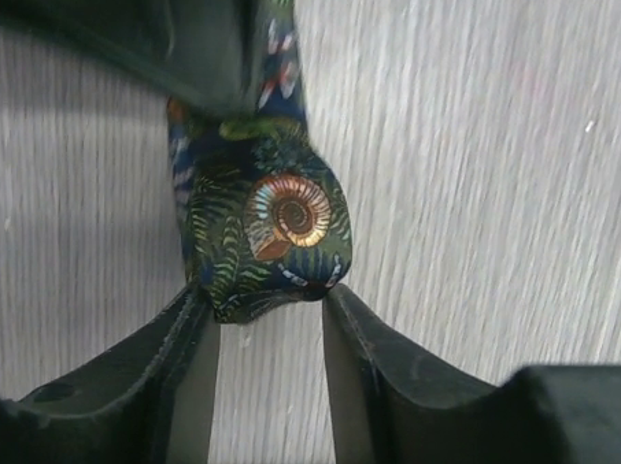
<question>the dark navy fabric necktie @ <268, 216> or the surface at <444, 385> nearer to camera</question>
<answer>surface at <444, 385></answer>
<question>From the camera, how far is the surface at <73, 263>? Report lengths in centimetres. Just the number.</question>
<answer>16.6</answer>
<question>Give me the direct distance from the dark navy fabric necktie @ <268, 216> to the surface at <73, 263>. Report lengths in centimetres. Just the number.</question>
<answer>7.7</answer>
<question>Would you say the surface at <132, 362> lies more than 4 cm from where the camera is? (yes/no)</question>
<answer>Yes</answer>
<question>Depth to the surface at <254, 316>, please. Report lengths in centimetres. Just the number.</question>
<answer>13.1</answer>
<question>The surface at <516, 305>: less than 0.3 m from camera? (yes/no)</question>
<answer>Yes</answer>
